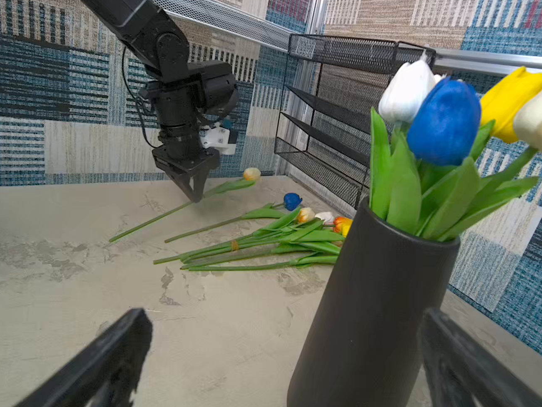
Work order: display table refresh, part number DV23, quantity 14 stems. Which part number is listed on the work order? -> The part number listed is DV23.
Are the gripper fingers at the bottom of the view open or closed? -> Wide open
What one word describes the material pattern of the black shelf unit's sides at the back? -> Mesh
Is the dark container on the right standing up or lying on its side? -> It is standing upright on the table.
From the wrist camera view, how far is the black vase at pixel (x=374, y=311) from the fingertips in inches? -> 4.9
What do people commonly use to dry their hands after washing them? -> A towel
